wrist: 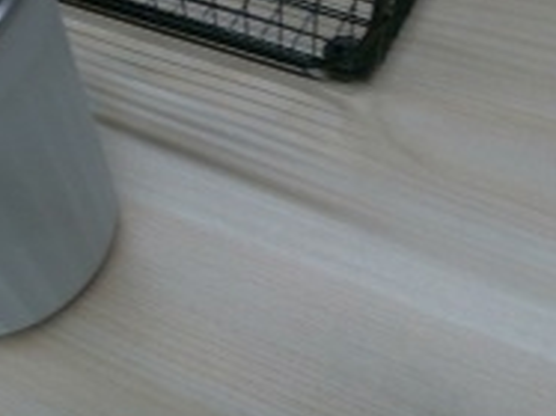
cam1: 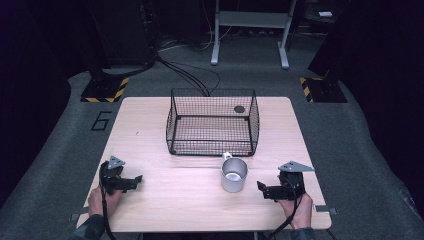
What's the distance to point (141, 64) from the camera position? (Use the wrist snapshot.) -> 24.8 cm
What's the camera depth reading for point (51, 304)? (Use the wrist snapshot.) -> 18.1 cm
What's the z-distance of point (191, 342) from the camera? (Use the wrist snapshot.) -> 18.5 cm
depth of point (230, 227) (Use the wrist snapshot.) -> 20.7 cm
